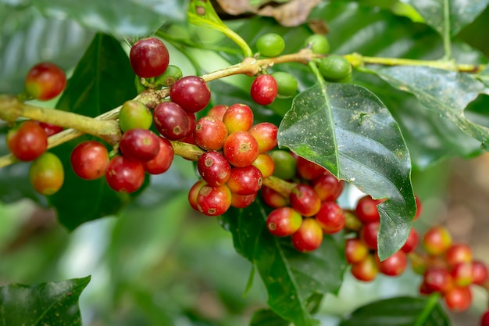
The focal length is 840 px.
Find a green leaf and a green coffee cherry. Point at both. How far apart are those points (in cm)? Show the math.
Green leaf: at (93, 101), depth ~ 32.9 cm
Green coffee cherry: at (334, 68), depth ~ 29.6 cm
Offset in the image plane ~ 9.1 cm
Depth offset = 32.9 - 29.6 = 3.3 cm
Straight-line distance = sqrt(offset in the image plane**2 + depth offset**2) = sqrt(9.1**2 + 3.3**2) = 9.7 cm
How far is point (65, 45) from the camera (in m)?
0.39
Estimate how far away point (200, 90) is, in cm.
25.3
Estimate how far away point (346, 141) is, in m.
0.28
